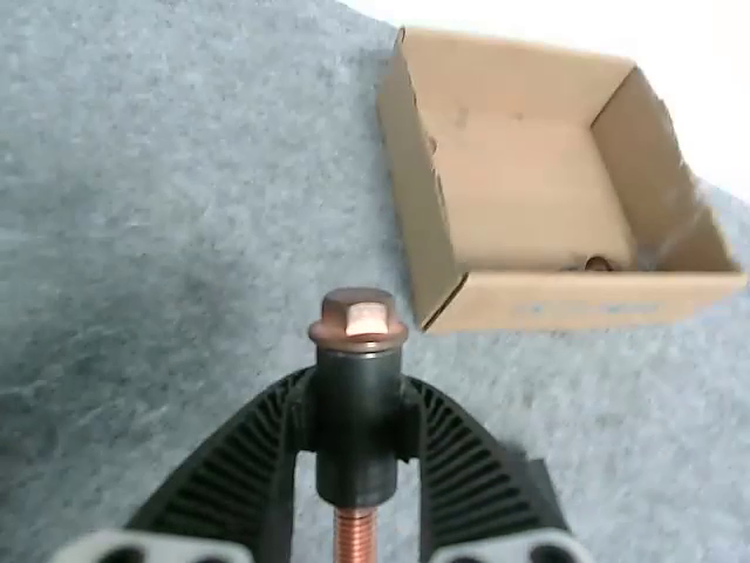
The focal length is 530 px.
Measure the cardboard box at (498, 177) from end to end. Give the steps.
Physical size ≈ 16.5 cm
Opposite edges: (393, 183), (687, 168)
Apparent size = √((687 − 393)² + (183 − 168)²) = 294 px
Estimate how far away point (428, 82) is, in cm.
31.2
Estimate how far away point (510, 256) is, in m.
0.29
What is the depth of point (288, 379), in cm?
11.8
